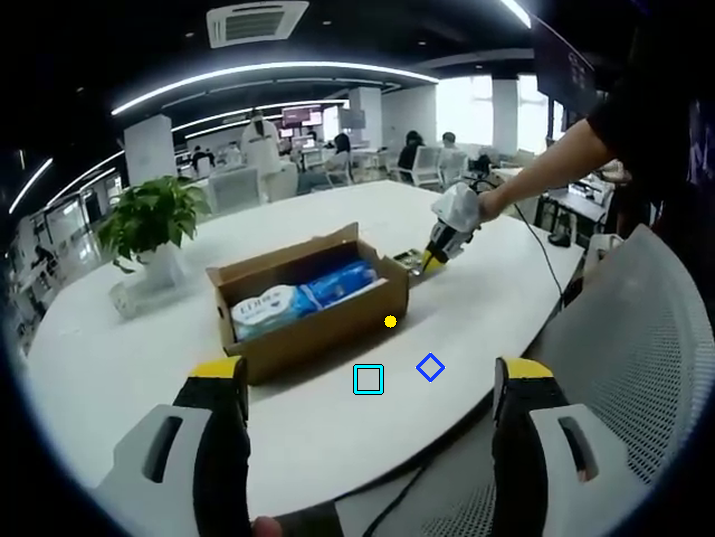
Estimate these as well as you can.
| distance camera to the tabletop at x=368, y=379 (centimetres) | 29.6 |
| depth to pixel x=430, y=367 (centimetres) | 30.6 |
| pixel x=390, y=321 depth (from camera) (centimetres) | 39.0 |
